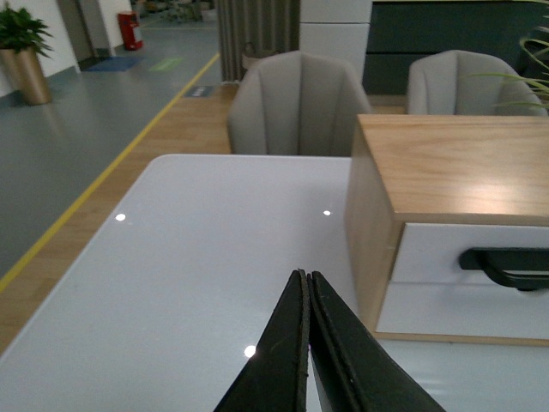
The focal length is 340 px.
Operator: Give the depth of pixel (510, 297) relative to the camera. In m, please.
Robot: It's roughly 0.367 metres from the lens.
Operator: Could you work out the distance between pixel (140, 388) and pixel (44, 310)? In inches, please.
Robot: It's about 8.1 inches.
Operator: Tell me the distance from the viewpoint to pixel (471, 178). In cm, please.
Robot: Depth: 36.5 centimetres.
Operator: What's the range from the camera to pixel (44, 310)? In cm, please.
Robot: I'd estimate 48.9 centimetres.
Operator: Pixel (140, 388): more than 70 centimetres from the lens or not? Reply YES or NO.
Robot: NO
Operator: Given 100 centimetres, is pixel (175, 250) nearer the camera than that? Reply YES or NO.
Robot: YES
